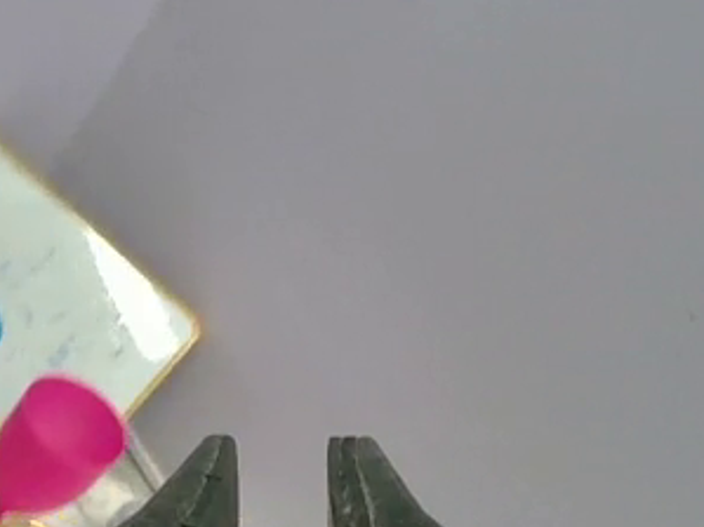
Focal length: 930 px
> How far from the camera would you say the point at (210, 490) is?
about 11.3 centimetres
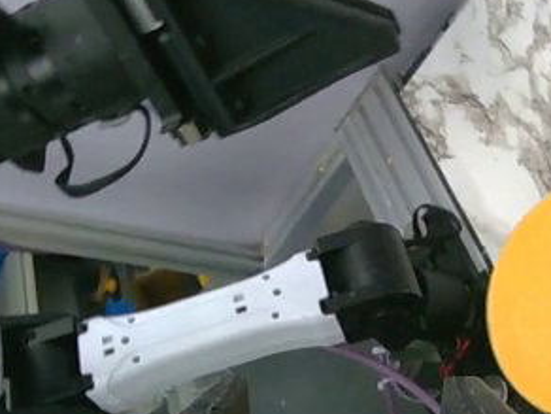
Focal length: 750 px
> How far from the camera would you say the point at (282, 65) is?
about 32.4 centimetres
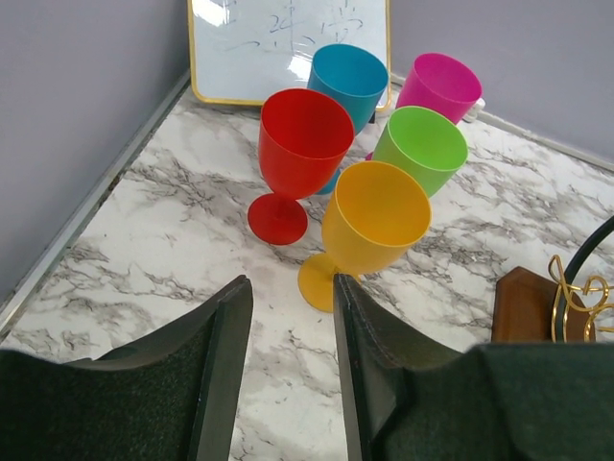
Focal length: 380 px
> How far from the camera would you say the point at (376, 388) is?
about 6.4 centimetres
